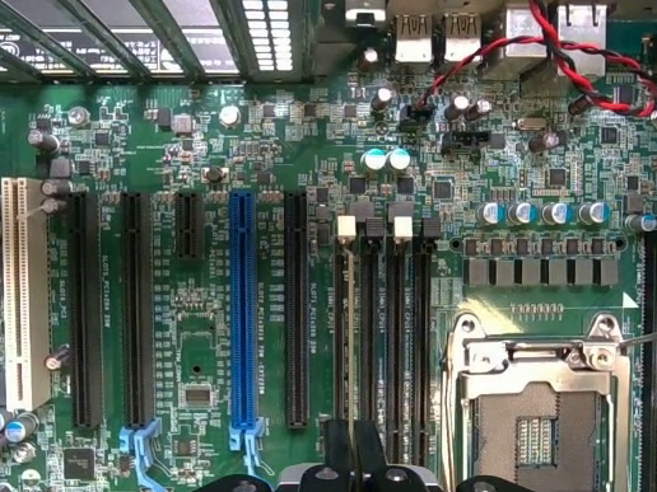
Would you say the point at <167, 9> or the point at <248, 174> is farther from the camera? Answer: The point at <248, 174>
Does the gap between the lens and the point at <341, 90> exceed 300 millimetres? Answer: No
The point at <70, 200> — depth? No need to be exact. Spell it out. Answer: One hundred eighty-five millimetres
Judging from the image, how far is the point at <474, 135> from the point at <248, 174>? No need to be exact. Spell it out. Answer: Eighty-eight millimetres
